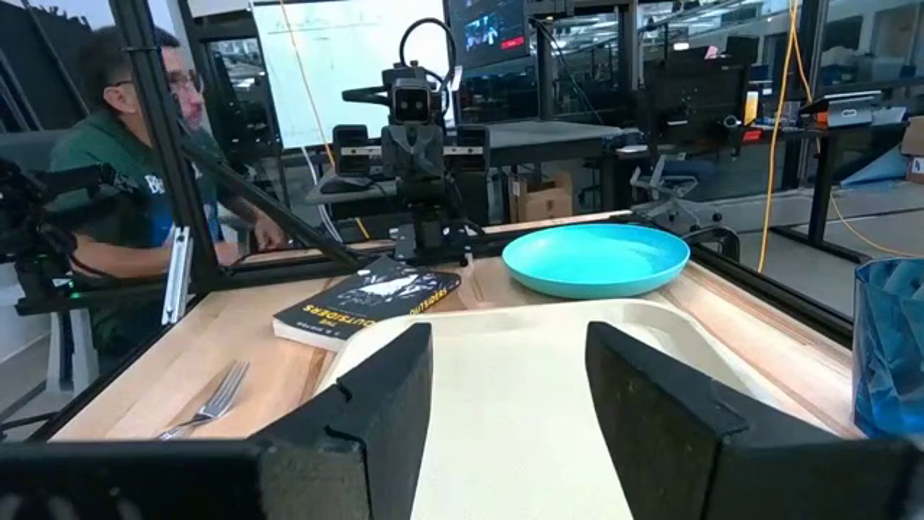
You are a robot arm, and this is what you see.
If the dark blue cup were slid sideways to the farther side edge of the photo, which edge would it reach, right or left?

Left

When listing objects in order starting from the image's left edge, does the dark blue cup come after or before the gripper?

After

